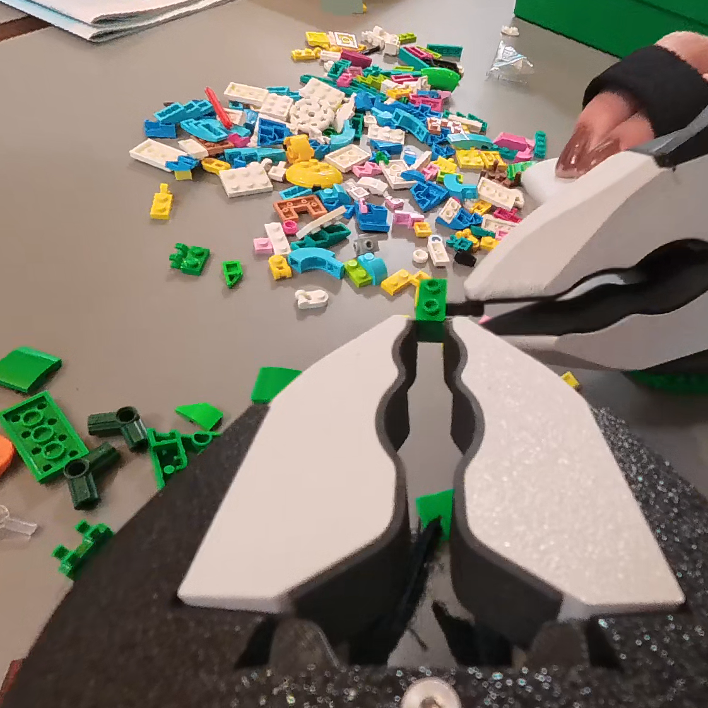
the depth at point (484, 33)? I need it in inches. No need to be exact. 19in
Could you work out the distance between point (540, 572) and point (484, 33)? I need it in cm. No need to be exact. 54cm
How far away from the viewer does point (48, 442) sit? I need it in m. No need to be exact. 0.19m
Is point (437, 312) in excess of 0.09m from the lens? yes
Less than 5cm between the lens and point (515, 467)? no
